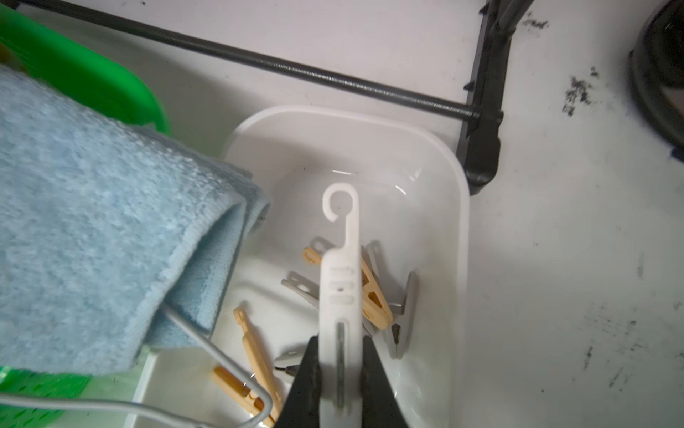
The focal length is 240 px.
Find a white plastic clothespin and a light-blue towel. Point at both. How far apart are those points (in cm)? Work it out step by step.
White plastic clothespin: at (340, 335), depth ≈ 8.0 cm
Light-blue towel: at (127, 216), depth ≈ 9.1 cm
Offset in the image plane ≈ 8.9 cm
Depth offset = 9.1 − 8.0 = 1.1 cm
Total distance = √(offset in the image plane² + depth offset²) = √(8.9² + 1.1²) = 9.0 cm
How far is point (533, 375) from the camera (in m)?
0.180
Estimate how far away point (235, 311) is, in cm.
18.5
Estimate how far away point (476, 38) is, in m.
0.267
